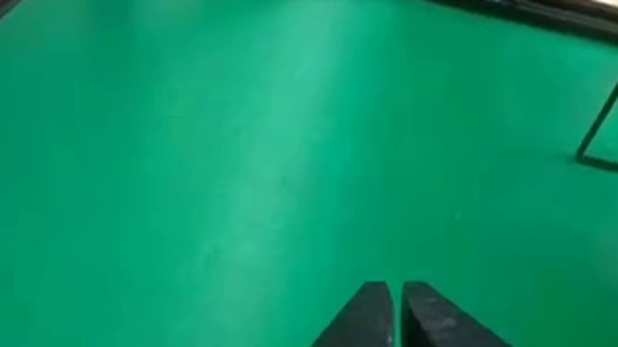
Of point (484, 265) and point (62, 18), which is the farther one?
point (62, 18)

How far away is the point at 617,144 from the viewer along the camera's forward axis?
55.3 centimetres

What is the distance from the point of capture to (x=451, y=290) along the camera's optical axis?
401 mm

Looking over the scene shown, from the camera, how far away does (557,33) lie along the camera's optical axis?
698 mm

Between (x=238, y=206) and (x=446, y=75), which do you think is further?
(x=446, y=75)

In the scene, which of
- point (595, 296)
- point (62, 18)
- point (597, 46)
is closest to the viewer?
point (595, 296)

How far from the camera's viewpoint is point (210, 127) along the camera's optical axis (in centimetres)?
48.7

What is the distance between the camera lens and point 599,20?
0.719 m

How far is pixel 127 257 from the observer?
38.4cm

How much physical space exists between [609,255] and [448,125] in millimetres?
170

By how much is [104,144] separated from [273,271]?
0.525ft

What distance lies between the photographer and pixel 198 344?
0.347m

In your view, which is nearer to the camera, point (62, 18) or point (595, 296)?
point (595, 296)

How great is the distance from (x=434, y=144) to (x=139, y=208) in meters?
0.240

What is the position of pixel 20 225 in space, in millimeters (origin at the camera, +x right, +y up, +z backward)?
(-175, -32, -391)

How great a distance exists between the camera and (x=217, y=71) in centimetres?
54.4

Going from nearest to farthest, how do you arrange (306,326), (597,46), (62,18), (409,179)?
(306,326) < (409,179) < (62,18) < (597,46)

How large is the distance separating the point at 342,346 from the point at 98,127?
0.424m

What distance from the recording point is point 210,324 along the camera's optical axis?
1.169ft

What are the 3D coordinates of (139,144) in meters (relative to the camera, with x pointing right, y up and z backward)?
(-0.121, 0.020, -0.460)

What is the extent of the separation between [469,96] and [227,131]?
23.2cm

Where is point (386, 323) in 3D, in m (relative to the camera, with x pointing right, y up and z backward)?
(0.011, -0.021, -0.085)

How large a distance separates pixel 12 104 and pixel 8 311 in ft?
0.615
